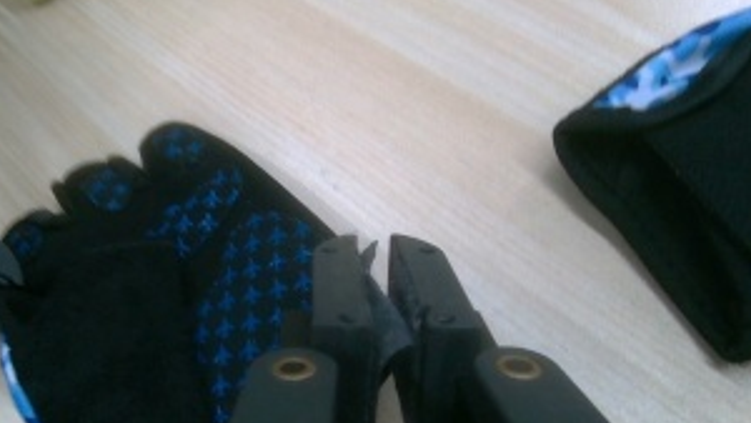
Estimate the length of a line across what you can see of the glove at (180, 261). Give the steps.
Actual span ≈ 7.5 cm
Endpoints: (25, 417), (266, 176)
Span in the image = √((266 - 25)² + (417 - 176)²) = 341 px
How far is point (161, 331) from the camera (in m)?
0.13
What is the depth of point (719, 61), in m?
0.13
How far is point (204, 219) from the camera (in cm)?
14.0
